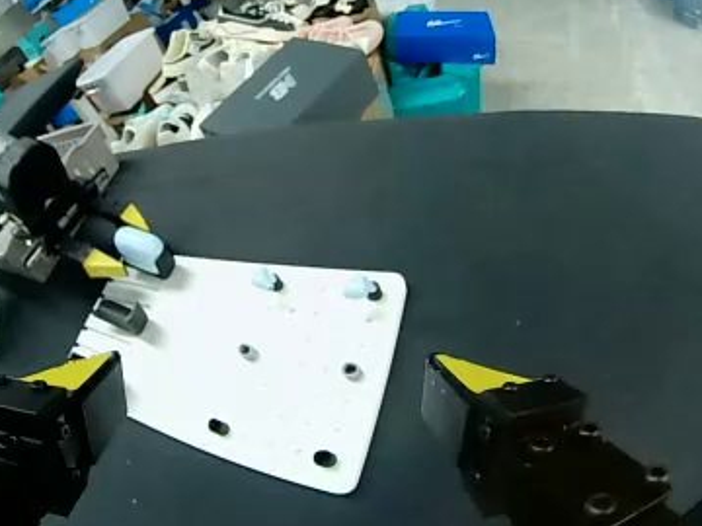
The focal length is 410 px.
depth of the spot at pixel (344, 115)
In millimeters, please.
793 millimeters
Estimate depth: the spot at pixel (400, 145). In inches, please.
15.2 inches
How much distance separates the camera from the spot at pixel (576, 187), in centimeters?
30.5 centimeters
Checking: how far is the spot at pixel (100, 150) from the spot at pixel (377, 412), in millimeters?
504 millimeters
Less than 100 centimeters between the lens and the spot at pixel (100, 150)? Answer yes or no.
yes
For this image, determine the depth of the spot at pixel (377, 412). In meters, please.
0.249 meters
